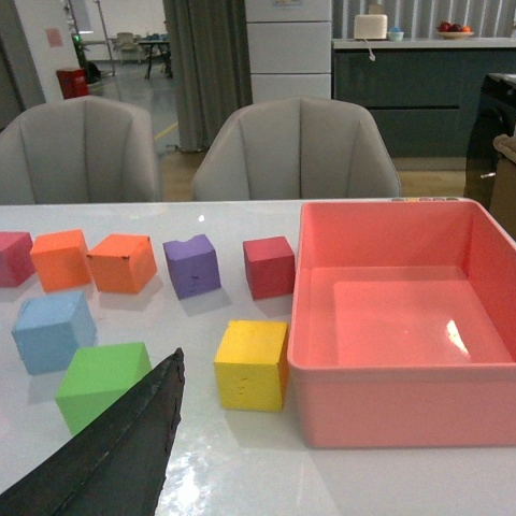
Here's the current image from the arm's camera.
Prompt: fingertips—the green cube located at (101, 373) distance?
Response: Straight-line range from the fingertips to the green cube located at (101, 373): 34.1cm.

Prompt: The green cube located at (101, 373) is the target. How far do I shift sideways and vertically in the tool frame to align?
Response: Aligning the claw with the green cube located at (101, 373) in the gripper frame takes 19.1cm left and 20.1cm down.

